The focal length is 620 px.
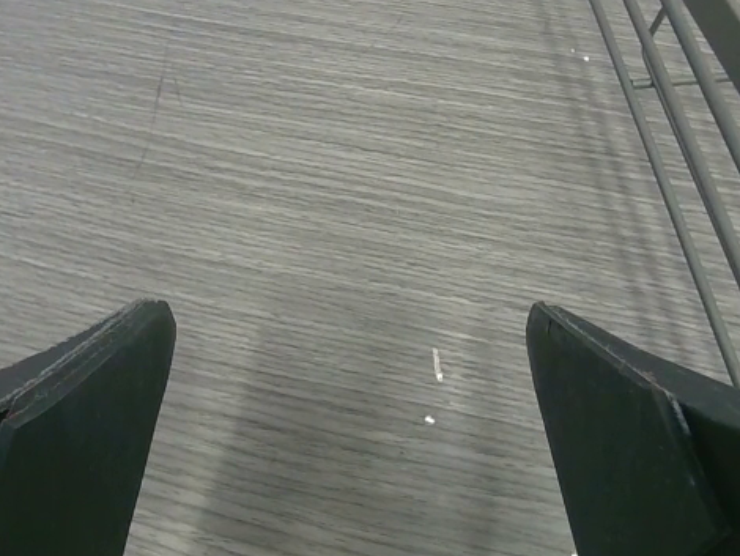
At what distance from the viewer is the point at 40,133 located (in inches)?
9.27

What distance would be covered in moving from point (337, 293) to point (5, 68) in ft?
0.566

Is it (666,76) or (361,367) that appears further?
(666,76)

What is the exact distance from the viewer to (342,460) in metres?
0.188

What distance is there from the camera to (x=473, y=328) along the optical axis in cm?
20.4

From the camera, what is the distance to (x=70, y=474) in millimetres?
98

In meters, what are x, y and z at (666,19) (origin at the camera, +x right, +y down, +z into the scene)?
(0.126, -0.110, 0.256)

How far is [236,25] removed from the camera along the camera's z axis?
10.09 inches

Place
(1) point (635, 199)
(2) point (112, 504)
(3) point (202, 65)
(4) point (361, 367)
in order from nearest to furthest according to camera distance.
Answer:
(2) point (112, 504), (4) point (361, 367), (1) point (635, 199), (3) point (202, 65)

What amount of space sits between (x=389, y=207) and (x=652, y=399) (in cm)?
14.1

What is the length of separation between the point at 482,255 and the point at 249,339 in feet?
0.275

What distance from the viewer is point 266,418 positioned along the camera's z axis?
19.3 centimetres

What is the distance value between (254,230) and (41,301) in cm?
7.5

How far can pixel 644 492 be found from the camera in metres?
0.095

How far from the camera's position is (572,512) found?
12.6 centimetres

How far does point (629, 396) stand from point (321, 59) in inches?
7.68

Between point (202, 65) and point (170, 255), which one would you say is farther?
point (202, 65)

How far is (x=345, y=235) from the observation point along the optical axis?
21.7 centimetres

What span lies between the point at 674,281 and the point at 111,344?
7.07 inches

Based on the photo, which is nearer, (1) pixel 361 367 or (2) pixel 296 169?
(1) pixel 361 367

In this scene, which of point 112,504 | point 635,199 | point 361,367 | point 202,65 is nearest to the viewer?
point 112,504

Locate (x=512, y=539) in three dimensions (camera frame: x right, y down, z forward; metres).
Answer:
(0.040, 0.074, 0.179)

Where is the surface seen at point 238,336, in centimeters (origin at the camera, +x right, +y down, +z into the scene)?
(-4.3, 1.9, 20.3)
